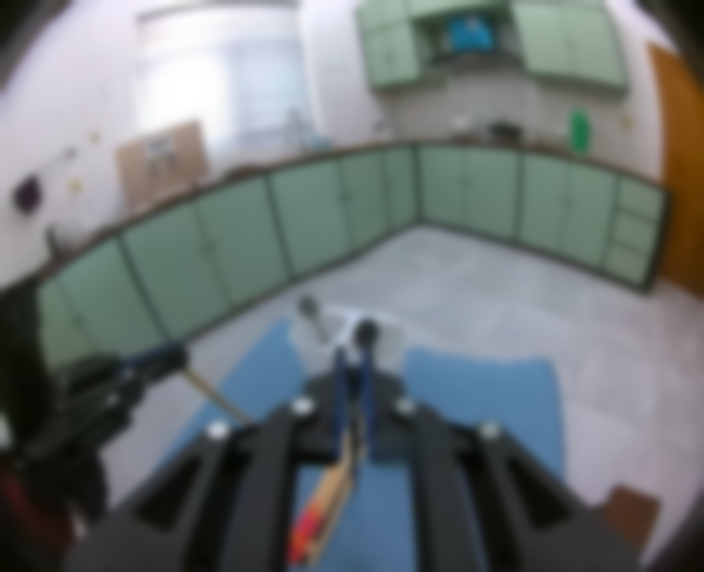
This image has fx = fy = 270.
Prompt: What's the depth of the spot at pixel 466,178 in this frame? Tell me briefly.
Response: Close to 1.85 meters.

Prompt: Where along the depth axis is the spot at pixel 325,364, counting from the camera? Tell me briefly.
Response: The camera is 0.34 meters from the spot at pixel 325,364.

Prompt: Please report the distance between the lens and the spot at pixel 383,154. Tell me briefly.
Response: Around 1.84 meters.

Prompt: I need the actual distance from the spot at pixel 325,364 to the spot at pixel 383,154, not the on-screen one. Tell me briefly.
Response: 1.88 meters

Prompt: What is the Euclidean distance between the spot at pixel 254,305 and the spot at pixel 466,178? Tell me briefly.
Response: They're about 1.79 meters apart.

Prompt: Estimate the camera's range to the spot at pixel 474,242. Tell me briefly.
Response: Depth: 1.94 meters.

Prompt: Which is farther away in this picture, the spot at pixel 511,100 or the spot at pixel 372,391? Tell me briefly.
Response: I'd go with the spot at pixel 511,100.

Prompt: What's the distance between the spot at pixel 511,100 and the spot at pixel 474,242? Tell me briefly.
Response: My estimate is 1.34 meters.

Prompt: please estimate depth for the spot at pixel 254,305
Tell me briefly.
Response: I'd say 1.59 meters.

